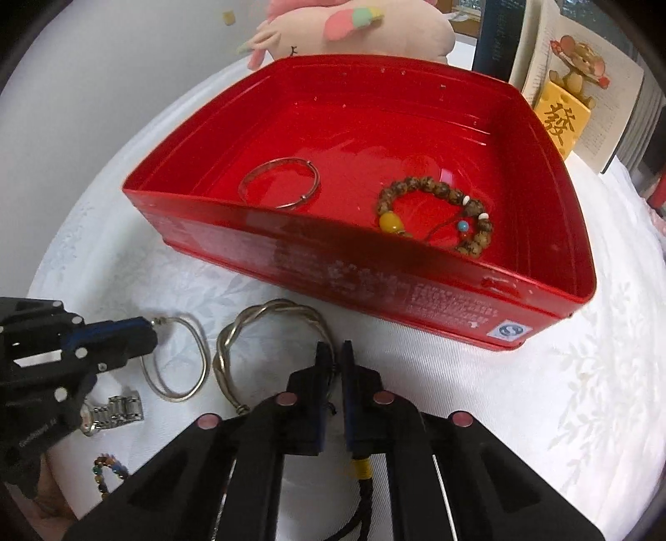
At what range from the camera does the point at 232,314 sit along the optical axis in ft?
0.46

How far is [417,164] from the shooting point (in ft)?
0.60

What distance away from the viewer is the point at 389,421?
71 millimetres

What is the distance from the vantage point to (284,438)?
6.6 centimetres

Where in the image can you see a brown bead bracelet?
(436, 217)

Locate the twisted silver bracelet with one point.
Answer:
(223, 341)

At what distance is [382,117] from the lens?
0.22 m

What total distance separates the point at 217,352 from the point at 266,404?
0.229 feet

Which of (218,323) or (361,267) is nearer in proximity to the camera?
(361,267)

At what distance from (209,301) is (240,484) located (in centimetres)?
12.2

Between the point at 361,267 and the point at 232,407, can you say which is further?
the point at 232,407

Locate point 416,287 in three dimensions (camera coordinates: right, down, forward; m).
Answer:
(0.030, 0.001, 0.089)

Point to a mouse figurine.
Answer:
(577,58)

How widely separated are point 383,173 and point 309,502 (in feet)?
0.71

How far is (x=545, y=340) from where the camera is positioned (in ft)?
0.36

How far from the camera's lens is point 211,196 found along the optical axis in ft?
0.62

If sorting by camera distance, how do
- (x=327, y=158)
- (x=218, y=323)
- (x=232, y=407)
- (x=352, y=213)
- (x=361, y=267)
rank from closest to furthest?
(x=361, y=267), (x=232, y=407), (x=218, y=323), (x=352, y=213), (x=327, y=158)

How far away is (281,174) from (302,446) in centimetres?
18.8

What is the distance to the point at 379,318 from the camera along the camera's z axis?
0.13m

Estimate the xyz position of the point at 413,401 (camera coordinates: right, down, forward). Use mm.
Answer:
(39, 57, 110)
